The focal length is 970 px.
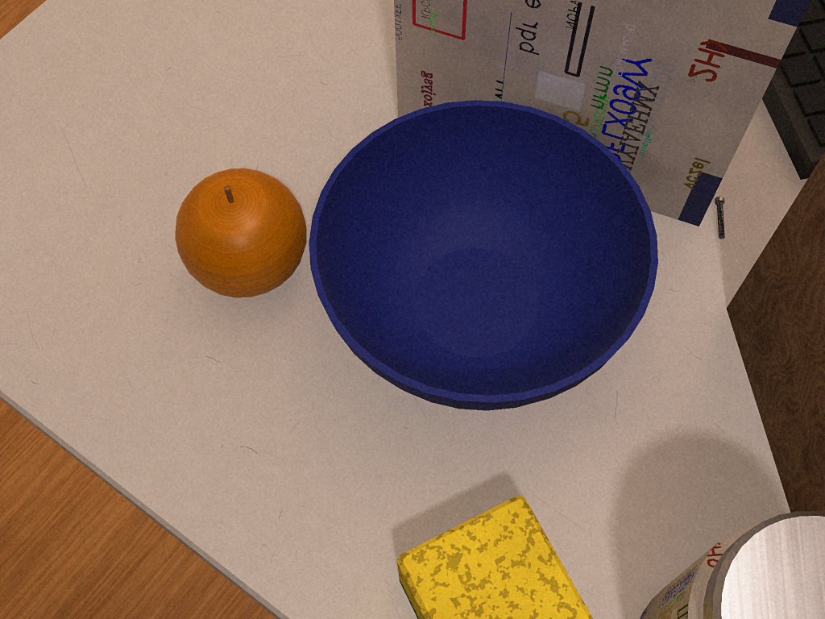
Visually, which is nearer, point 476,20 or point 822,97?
point 476,20

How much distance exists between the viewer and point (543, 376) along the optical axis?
1.396ft

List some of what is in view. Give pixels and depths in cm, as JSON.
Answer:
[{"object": "bolt", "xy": [720, 216], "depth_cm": 47.9}]

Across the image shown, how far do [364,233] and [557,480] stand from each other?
0.142 meters

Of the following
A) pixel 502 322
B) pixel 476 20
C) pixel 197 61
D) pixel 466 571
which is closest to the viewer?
pixel 466 571

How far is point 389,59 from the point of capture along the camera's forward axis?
0.529 m

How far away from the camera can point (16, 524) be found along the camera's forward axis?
116.7 cm

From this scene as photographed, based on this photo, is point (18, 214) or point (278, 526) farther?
point (18, 214)

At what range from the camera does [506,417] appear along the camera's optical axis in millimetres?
437

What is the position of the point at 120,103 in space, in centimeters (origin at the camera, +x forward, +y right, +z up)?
(51.7, -15.6, 11.0)

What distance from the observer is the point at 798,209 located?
374mm

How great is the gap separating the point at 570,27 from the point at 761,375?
173mm

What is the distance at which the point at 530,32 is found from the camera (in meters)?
0.409

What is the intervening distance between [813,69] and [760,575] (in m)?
0.311

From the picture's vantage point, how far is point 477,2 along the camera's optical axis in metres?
0.406

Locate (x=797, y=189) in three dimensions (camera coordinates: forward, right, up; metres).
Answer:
(0.490, 0.194, 0.060)

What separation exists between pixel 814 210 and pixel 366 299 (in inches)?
7.57

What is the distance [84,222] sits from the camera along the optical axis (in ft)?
1.590
